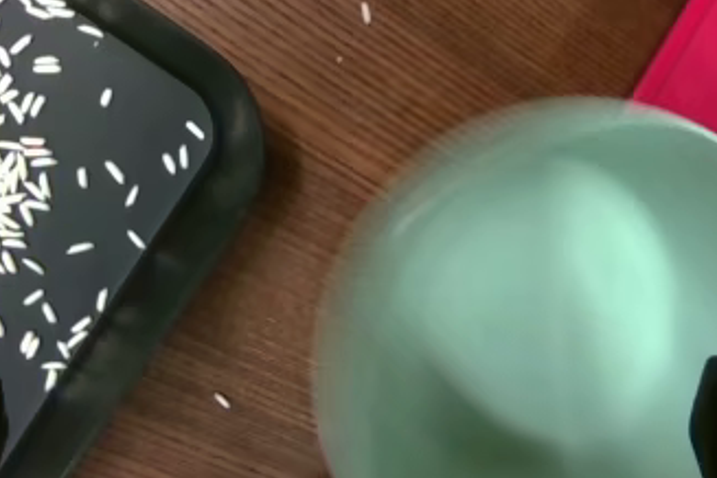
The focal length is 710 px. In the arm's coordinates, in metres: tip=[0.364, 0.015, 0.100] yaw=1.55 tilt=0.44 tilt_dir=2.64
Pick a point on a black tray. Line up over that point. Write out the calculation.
Black tray: at (58, 422)
Going straight down, the gripper lands at: (268, 233)
Error right in the image ≈ -0.057 m
Error up in the image ≈ -0.050 m
Image right, in the arm's axes = (cos(yaw), sin(yaw)) = (cos(1.55), sin(1.55)) = (0.021, 1.000)
Image up, in the arm's axes = (-sin(yaw), cos(yaw)) = (-1.000, 0.021)
Move = error right * image right + error up * image up = -0.057 * (0.021, 1.000) + (-0.050) * (-1.000, 0.021) = (0.049, -0.058) m
New position = tip + move = (0.364, 0.015) + (0.049, -0.058) = (0.413, -0.043) m
Length of the move = sqrt(0.049^2 + (-0.058)^2) = 0.076 m
Lined up before moving (within 0.02 m)? 0.076 >= 0.02, so no
